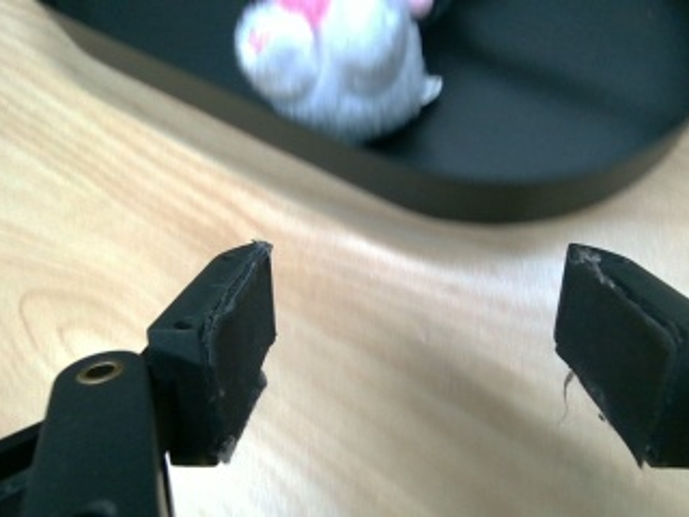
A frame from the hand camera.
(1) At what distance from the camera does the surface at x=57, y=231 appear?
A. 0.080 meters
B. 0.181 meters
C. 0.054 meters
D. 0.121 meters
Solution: B. 0.181 meters
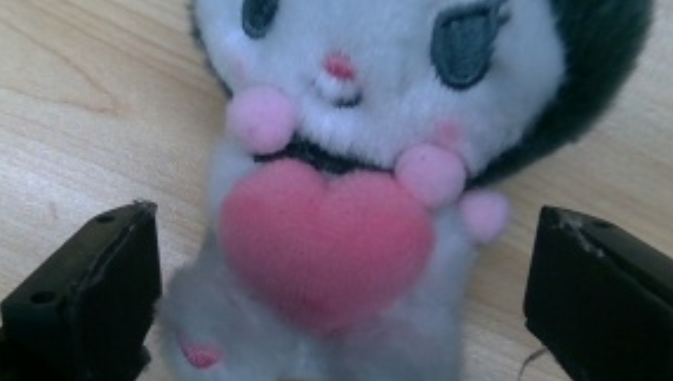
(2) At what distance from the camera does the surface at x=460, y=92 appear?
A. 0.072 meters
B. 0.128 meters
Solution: A. 0.072 meters
